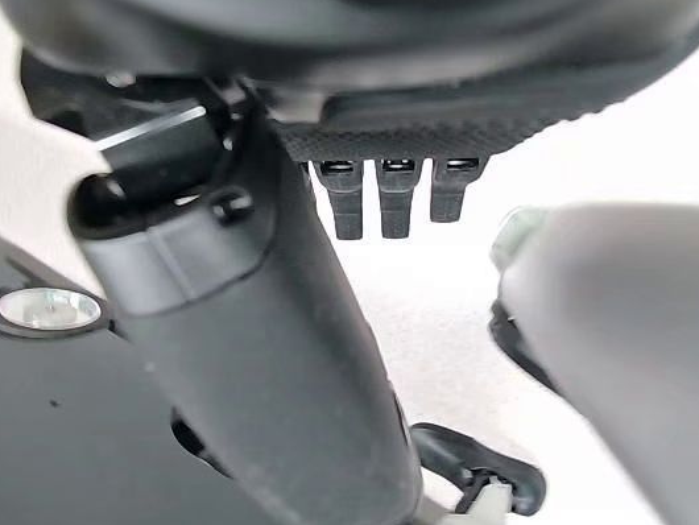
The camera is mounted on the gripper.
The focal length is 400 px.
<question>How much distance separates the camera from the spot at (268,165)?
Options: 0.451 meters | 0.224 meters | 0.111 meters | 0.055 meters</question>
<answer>0.055 meters</answer>
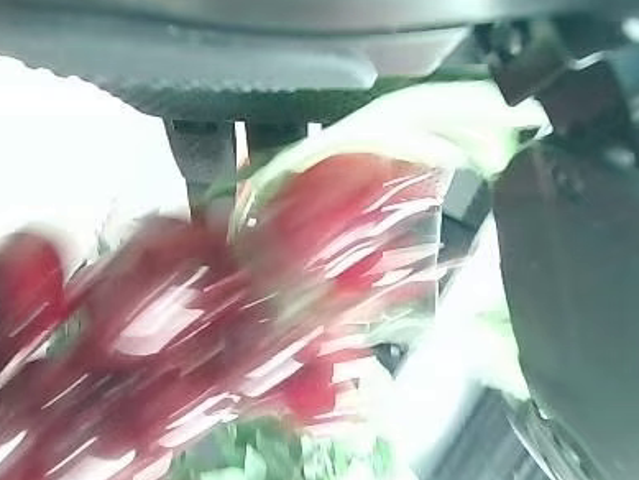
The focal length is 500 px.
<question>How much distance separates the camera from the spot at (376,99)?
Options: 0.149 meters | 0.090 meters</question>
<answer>0.090 meters</answer>
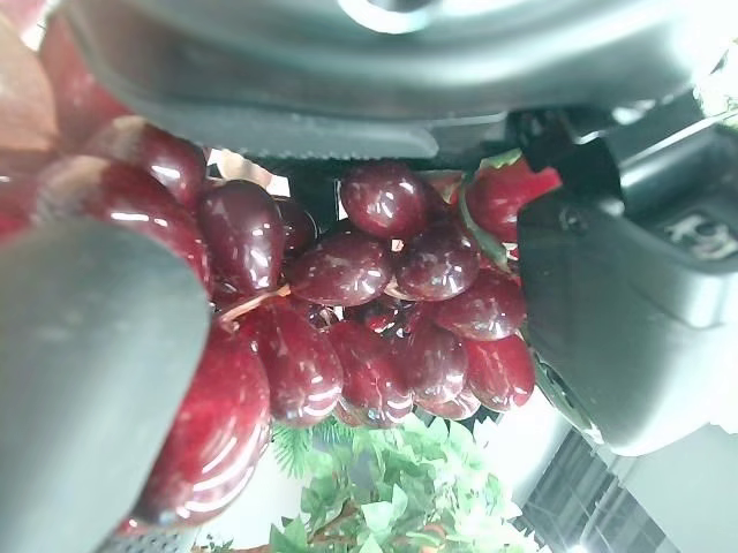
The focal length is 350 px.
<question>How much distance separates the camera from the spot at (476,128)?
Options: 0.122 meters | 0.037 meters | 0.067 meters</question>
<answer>0.067 meters</answer>
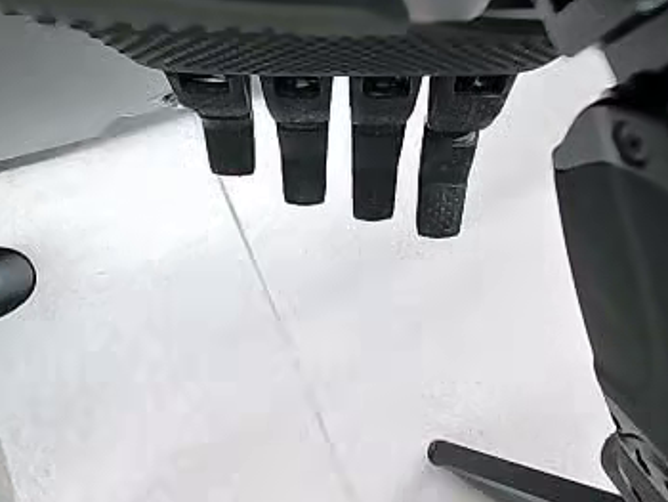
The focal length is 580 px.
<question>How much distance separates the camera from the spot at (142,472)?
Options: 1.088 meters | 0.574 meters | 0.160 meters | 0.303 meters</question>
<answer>0.574 meters</answer>
